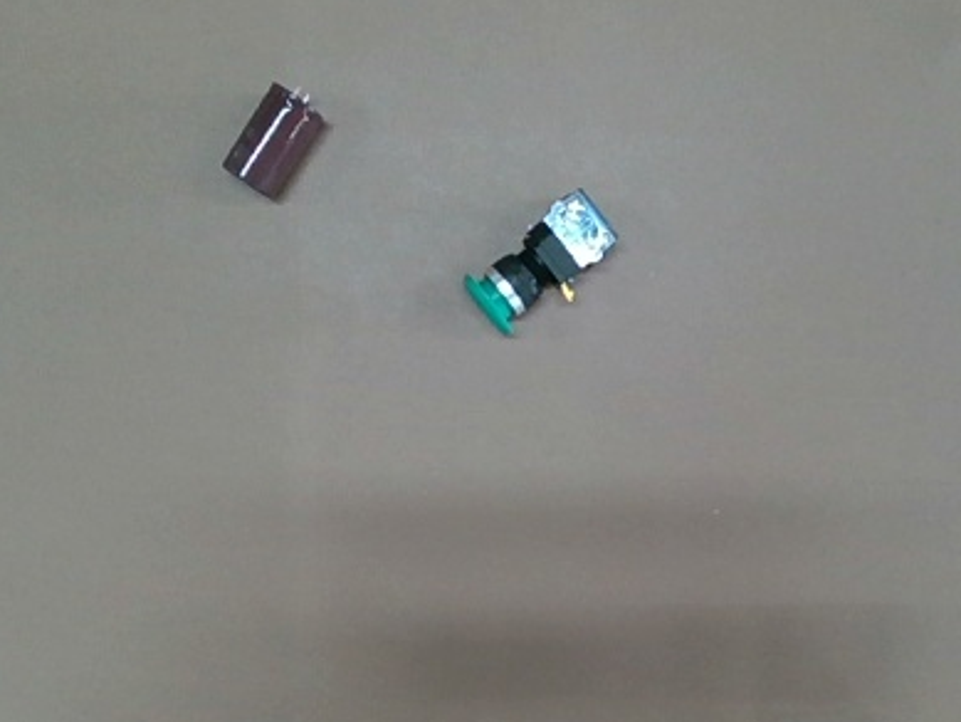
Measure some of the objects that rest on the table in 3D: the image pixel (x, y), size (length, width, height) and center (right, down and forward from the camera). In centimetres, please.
- dark brown cylindrical capacitor: [285, 124], [5.2, 3.1, 2.4], [-10.5, -11.2, 51.5] cm

